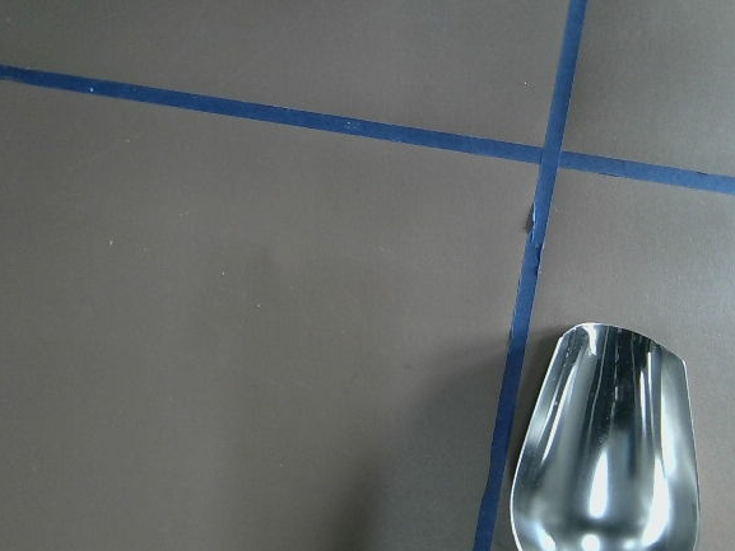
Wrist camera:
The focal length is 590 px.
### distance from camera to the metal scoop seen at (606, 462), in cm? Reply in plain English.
Along the camera's viewing axis, the metal scoop seen at (606, 462) is 32.4 centimetres out.

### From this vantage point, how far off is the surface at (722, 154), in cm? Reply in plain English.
Relative to the camera, the surface at (722, 154) sits at a depth of 34.5 centimetres.

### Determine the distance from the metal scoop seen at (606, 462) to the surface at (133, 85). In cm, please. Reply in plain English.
The Euclidean distance from the metal scoop seen at (606, 462) to the surface at (133, 85) measures 36.5 centimetres.

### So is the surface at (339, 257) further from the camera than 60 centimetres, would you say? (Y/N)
N

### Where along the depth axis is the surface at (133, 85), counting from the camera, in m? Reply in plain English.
The surface at (133, 85) appears at a camera distance of 0.379 metres.

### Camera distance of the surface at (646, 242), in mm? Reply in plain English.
The surface at (646, 242) lies at roughly 348 millimetres from the camera.

